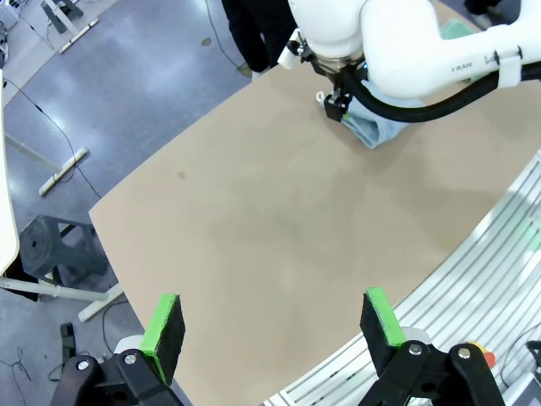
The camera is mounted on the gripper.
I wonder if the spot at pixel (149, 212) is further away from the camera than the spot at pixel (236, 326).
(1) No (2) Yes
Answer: (2) Yes
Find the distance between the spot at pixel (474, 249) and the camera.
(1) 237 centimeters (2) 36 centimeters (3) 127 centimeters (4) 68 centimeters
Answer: (4) 68 centimeters
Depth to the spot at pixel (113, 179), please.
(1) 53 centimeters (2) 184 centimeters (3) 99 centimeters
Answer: (2) 184 centimeters
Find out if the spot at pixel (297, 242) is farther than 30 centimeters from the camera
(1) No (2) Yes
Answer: (2) Yes
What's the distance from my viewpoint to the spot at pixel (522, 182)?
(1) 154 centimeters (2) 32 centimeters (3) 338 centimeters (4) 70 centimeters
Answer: (4) 70 centimeters
